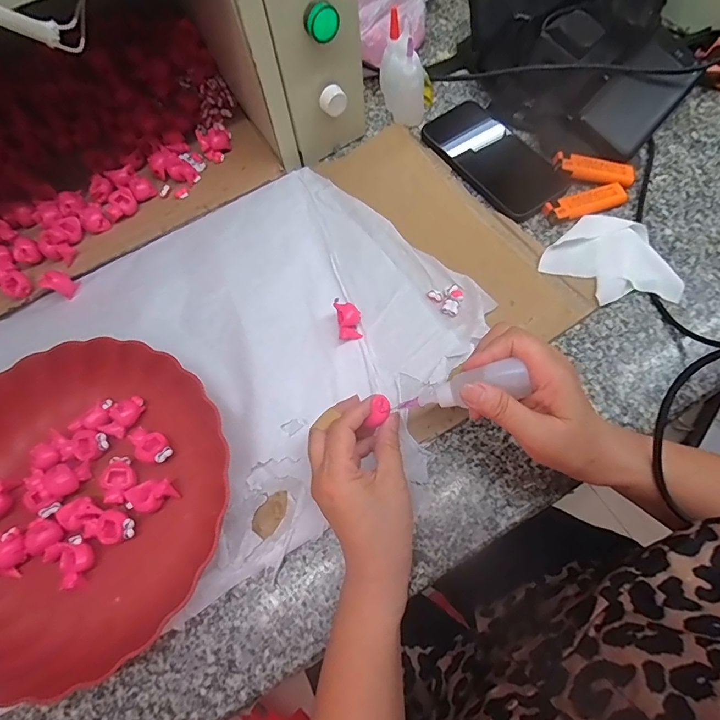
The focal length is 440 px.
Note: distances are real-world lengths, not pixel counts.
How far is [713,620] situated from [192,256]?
1.533ft

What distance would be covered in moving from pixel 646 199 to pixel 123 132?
583mm

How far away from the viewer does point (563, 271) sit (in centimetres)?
41.4

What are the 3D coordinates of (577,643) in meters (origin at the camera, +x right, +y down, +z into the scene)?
(0.113, 0.147, 0.225)

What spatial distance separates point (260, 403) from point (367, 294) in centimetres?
14.0

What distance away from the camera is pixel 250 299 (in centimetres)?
40.9

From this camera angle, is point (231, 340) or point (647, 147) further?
point (647, 147)

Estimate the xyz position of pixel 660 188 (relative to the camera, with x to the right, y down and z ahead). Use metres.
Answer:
(0.315, -0.180, 0.455)

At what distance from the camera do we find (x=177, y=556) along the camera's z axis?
1.111 ft

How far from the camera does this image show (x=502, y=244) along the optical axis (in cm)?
43.2

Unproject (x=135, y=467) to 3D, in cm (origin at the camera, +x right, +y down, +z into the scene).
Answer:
(-18.4, 8.8, 35.7)

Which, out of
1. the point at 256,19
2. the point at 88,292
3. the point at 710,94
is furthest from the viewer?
the point at 710,94

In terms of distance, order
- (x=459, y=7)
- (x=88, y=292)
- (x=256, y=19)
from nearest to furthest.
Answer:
(x=256, y=19), (x=88, y=292), (x=459, y=7)

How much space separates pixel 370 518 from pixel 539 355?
5.94 inches

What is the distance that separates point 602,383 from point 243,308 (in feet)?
1.08

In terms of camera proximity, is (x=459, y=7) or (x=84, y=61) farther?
(x=459, y=7)

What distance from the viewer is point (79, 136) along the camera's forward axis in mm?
495

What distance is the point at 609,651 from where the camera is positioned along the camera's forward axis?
210 mm

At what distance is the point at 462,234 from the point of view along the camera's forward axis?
0.44 metres

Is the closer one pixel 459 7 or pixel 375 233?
pixel 375 233

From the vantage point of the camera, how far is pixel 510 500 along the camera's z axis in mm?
346

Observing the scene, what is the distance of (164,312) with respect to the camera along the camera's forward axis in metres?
0.41

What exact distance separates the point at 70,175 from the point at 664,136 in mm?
682
